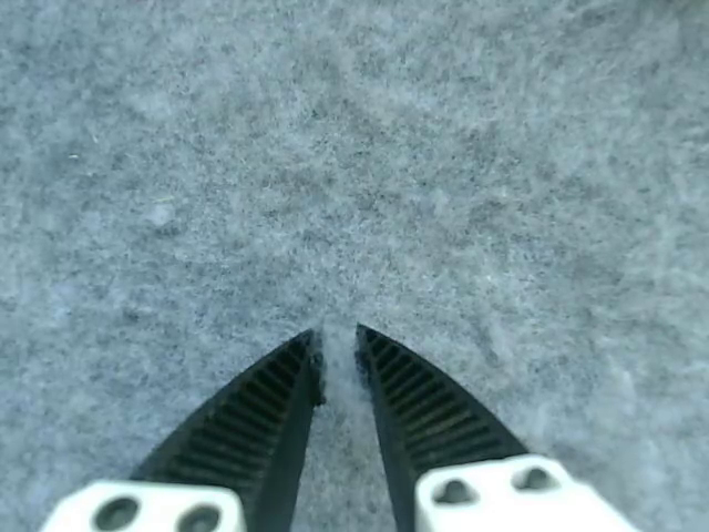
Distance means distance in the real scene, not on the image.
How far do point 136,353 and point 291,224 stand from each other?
0.054 metres

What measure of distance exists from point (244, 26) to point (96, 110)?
4.7 cm

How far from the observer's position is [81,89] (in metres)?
0.139

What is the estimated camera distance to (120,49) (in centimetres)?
13.8

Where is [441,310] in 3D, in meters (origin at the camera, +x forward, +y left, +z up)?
(0.129, -0.023, -0.012)

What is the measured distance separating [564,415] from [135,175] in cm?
12.8

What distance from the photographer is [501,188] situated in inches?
5.12

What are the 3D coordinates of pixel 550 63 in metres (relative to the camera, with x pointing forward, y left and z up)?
(0.131, -0.051, 0.053)

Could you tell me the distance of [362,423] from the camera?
0.129 m

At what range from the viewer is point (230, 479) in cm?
7.8

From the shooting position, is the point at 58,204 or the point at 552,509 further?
the point at 58,204

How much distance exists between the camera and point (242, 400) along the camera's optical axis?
98 millimetres

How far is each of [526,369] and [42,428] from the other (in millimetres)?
129

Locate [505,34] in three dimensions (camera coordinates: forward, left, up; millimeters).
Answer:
(131, -40, 60)

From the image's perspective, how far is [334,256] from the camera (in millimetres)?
132

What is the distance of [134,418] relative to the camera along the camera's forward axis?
13.3 centimetres

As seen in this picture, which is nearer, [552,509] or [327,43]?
[552,509]

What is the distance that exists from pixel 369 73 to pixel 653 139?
0.245 feet

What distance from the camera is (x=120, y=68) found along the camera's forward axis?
0.138 m
